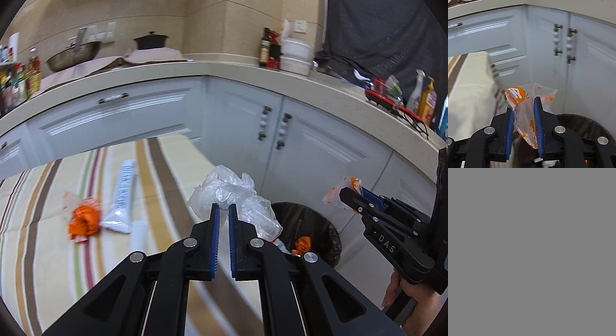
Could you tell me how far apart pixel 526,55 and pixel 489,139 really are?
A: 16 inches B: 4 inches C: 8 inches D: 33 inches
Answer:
D: 33 inches
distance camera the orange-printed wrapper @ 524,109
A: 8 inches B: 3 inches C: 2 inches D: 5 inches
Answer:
D: 5 inches
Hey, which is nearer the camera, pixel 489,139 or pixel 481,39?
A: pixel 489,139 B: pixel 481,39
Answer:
A: pixel 489,139
